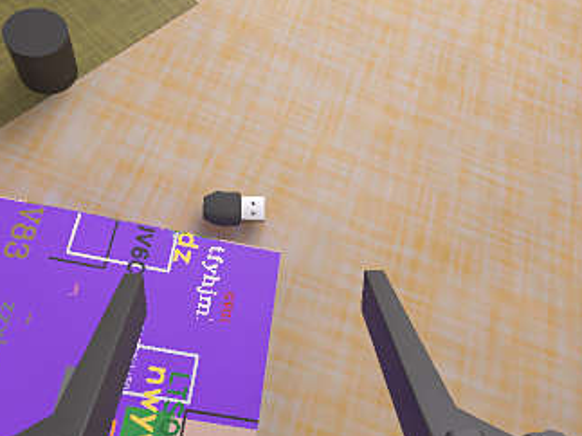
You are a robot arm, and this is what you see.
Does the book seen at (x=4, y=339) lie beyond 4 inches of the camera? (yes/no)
yes
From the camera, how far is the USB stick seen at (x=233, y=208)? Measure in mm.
231 millimetres
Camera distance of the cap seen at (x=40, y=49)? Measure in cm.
21.2 centimetres
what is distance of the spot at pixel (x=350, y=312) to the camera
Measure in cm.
23.8 centimetres
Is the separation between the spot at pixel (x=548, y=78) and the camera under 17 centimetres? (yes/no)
no
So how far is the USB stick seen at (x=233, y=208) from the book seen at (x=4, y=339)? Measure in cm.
10.8 centimetres
